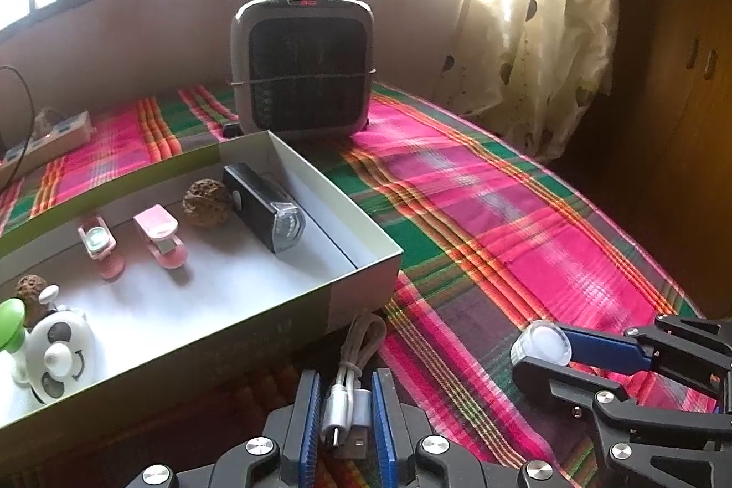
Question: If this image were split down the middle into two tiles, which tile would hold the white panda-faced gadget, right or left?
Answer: Left

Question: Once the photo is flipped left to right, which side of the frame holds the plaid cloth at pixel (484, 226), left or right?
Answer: Left

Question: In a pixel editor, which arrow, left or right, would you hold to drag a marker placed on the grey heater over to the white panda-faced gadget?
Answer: Left

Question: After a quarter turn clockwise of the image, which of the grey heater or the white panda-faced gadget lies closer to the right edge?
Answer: The grey heater

